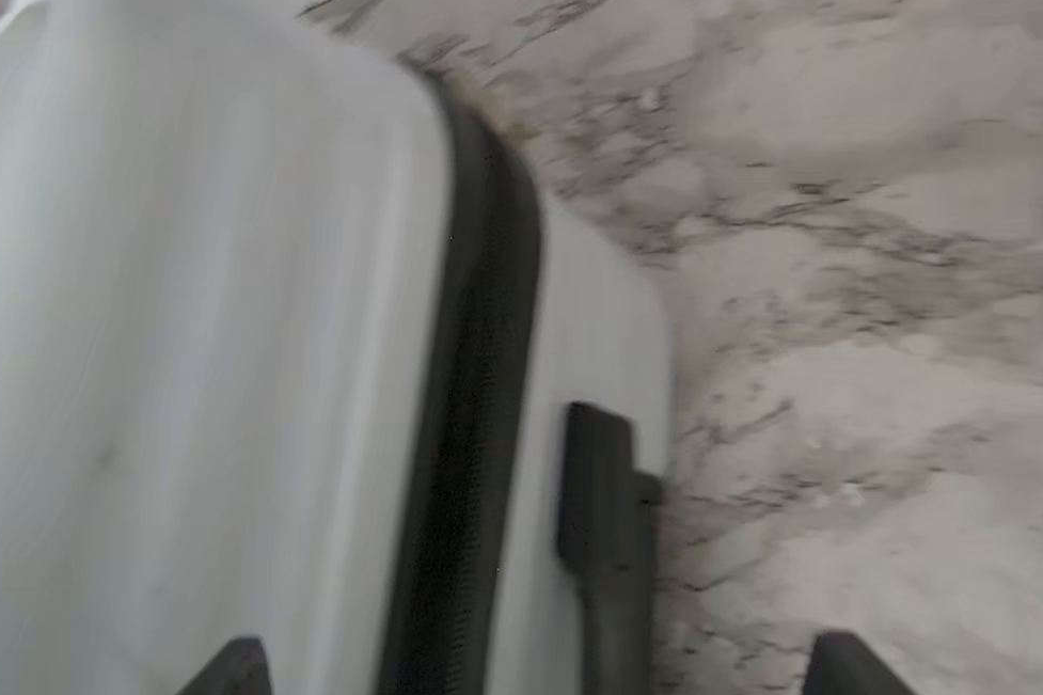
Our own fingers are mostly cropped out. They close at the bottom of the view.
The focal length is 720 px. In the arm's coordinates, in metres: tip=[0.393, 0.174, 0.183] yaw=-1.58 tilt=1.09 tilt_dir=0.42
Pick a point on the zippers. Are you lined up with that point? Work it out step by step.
Zippers: at (463, 412)
Where the gripper would land if lowered straight down: (881, 682)
Error right in the picture ≈ -0.062 m
Error up in the picture ≈ 0.059 m
Picture right, in the arm's axes = (cos(yaw), sin(yaw)) = (cos(-1.58), sin(-1.58)) = (-0.009, -1.000)
Picture up, in the arm's axes = (-sin(yaw), cos(yaw)) = (1.000, -0.009)
Move = error right * picture right + error up * picture up = -0.062 * (-0.009, -1.000) + 0.059 * (1.000, -0.009) = (0.060, 0.061) m
Target = tip + move = (0.393, 0.174) + (0.060, 0.061) = (0.453, 0.235) m
Distance to move = sqrt(0.060^2 + 0.061^2) = 0.086 m
Lined up (within 0.02 m)? 0.086 >= 0.02, so no
